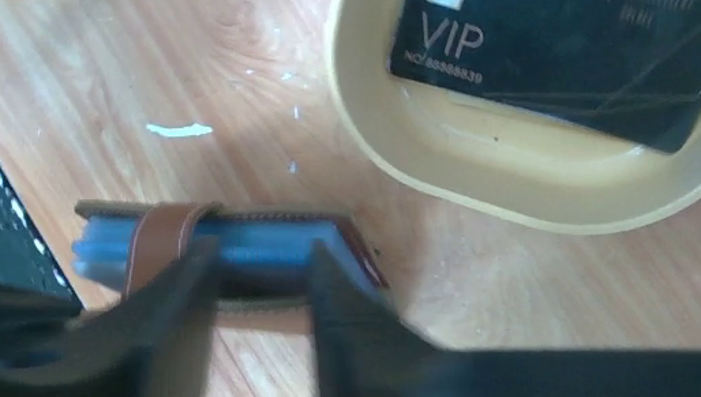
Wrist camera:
Checking: how far is the spot at [173, 344] from the spot at [619, 190]? I need it in centimetres. Just the number.

14.7

What is the distance between the spot at [611, 298] and the spot at [397, 77], measured point to point? I need it in centimetres. Just the number.

9.8

Need the closer of the spot at [173, 344] and the spot at [518, 87] to the camera.

spot at [173, 344]

Along the viewing direction, how far away is the spot at [619, 190]? I need it in centimetres. Just the number.

18.5

Could you estimate how far the spot at [397, 77] is from the camera? I need it in centimetres. Just the number.

20.0

What's the depth to the spot at [543, 145]? I need it in centimetres. Just the number.

19.0

